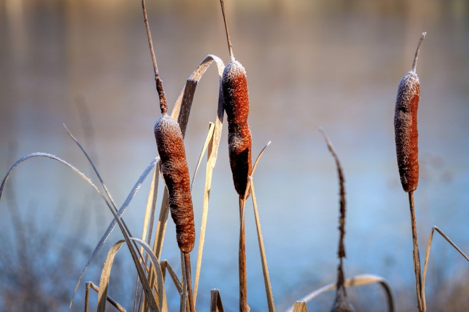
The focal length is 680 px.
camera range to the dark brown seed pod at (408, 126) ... 33 inches.
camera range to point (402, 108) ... 34 inches.
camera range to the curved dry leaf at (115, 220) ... 36 inches.
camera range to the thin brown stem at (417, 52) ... 34 inches.
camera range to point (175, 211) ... 31 inches.
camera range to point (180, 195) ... 31 inches.
